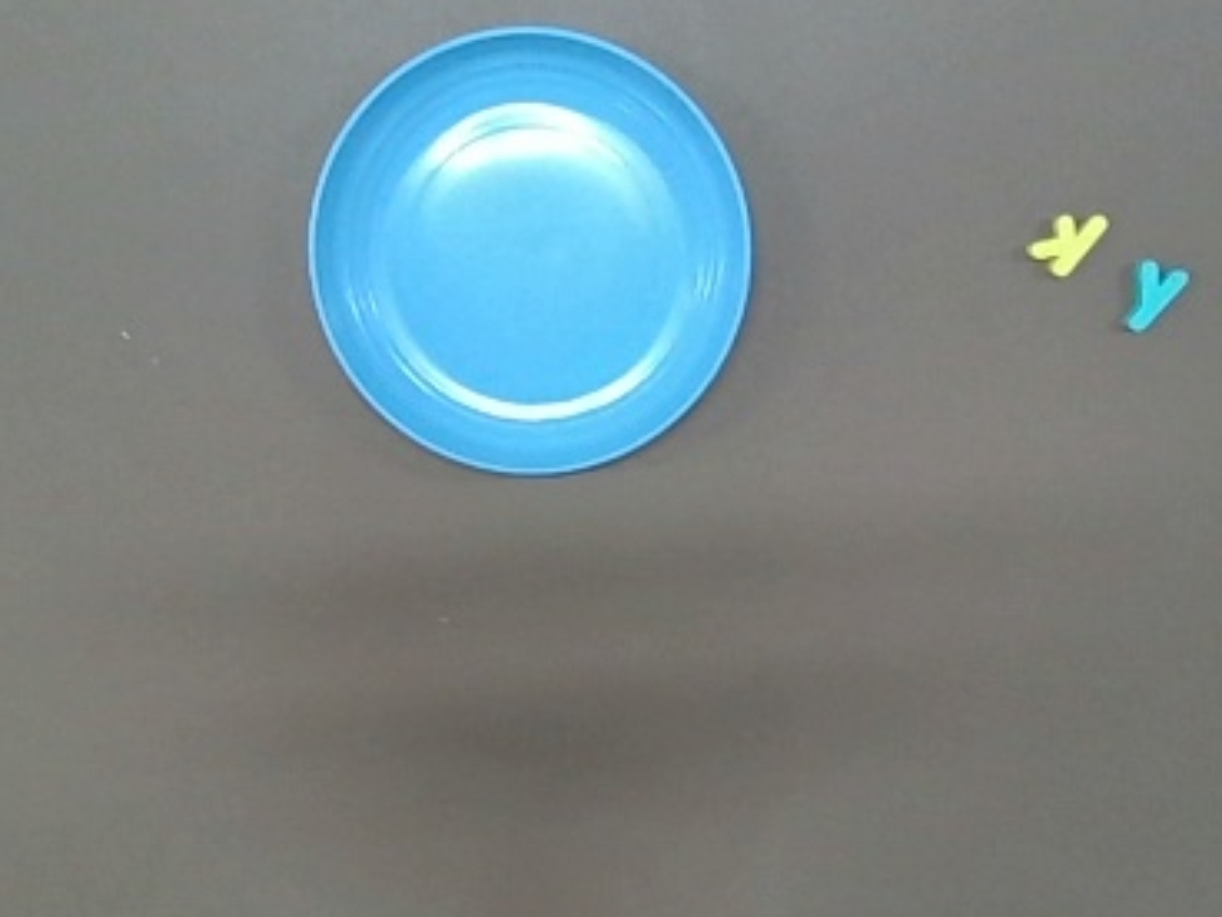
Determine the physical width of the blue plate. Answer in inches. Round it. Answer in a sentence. In reality, the blue plate is 8 in wide.
